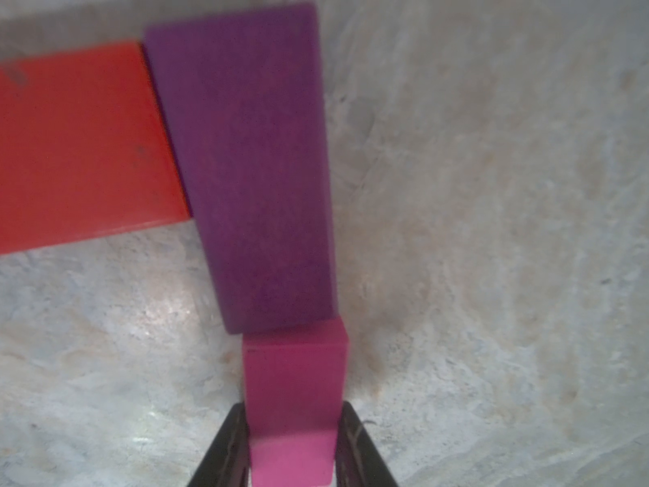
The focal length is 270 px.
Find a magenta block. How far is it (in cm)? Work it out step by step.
Location: (294, 370)
Endpoints: (245, 407), (342, 402)
Size in pixels = √((342 - 245)² + (407 - 402)²) = 97 px
Real size ≈ 2.8 cm
Depth = focal length · real size / size in pixels = 270 · 2.8 / 97 = 7.8 cm
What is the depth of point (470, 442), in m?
0.119
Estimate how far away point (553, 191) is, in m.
0.076
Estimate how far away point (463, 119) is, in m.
0.068
